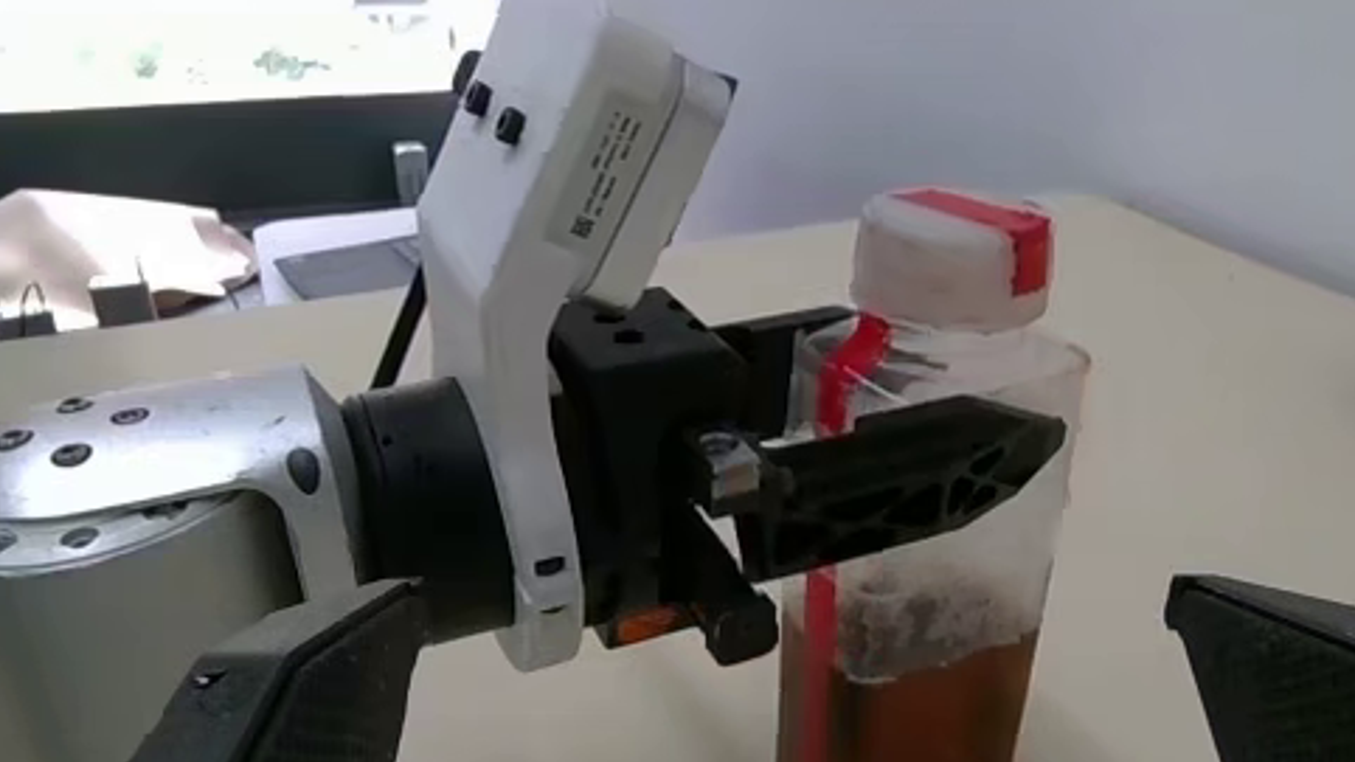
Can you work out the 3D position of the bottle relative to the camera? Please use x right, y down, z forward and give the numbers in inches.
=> (1.9, 1.1, 9.3)
